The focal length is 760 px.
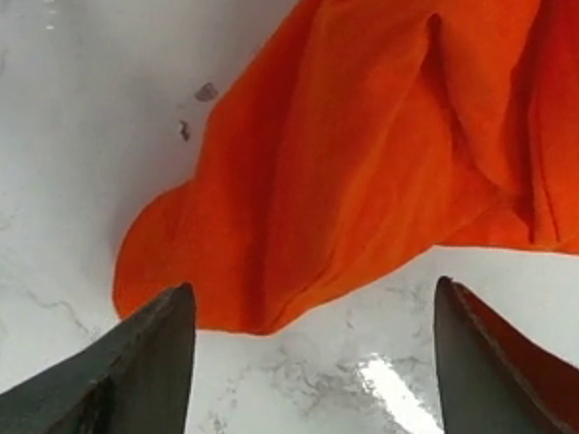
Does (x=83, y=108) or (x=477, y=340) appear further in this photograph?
(x=83, y=108)

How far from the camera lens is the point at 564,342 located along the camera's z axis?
0.253 metres

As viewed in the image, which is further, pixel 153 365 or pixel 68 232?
pixel 68 232

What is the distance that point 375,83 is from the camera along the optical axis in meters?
0.156

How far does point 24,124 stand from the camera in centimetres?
19.2

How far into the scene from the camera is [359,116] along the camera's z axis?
0.529 feet

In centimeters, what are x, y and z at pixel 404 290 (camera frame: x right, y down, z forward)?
(3.5, 2.2, 23.2)

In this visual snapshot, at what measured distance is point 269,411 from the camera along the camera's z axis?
0.244 m

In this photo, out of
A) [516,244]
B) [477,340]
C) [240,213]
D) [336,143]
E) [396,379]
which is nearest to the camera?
[477,340]

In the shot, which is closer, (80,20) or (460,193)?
(80,20)

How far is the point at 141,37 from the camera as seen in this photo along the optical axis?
188 mm

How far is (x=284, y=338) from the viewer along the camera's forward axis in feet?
0.764

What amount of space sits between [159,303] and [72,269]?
0.289 ft

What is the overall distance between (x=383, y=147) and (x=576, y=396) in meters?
0.091

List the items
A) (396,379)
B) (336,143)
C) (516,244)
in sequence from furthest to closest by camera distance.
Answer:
(396,379), (516,244), (336,143)

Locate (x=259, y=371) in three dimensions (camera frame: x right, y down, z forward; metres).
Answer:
(-0.009, 0.048, 0.236)

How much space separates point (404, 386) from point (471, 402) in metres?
0.143

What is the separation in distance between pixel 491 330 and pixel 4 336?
0.152 metres

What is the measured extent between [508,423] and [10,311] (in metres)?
0.162

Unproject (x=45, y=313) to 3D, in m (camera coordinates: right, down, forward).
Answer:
(-0.069, 0.027, 0.216)

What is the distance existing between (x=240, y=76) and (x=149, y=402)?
98 millimetres

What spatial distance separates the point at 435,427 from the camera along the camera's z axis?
10.19 inches

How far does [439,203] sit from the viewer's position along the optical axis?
7.95 inches
